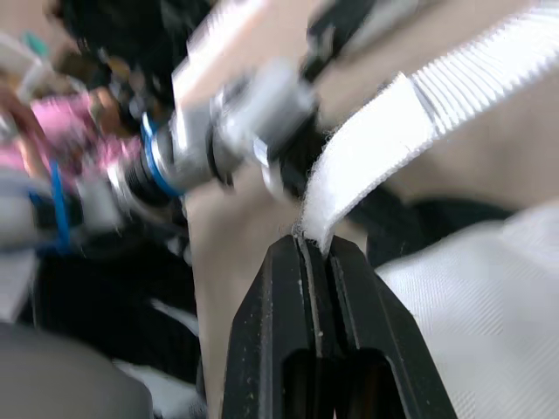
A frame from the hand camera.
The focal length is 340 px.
Input: How far away does the surface at (224,220) sit from the point where this was shot? (Unit: centimeters) Roughly is fine.
Output: 36
Input: Work out how far the surface at (324,204) is from the camera's viewpoint. (Unit: centimeters) Roughly is fine.
Output: 8
Input: Measure how far the surface at (134,173) and the surface at (324,204) are from each other. (Unit: centimeters) Roughly is fine.
Output: 26
Input: Is the camera closer to the surface at (23,195) than to the surface at (437,215)? Answer yes or no.
Output: no
Input: Find the distance between the surface at (134,173) and the camera. (Unit: centimeters) Roughly is fine.
Output: 29
Input: I need to know which of the surface at (255,236) and the surface at (210,142) is farther from the camera.
Output: surface at (255,236)
Input: The surface at (255,236) from the surface at (224,220), distance? (Unit: centimeters) Roughly is fine.
Output: 6
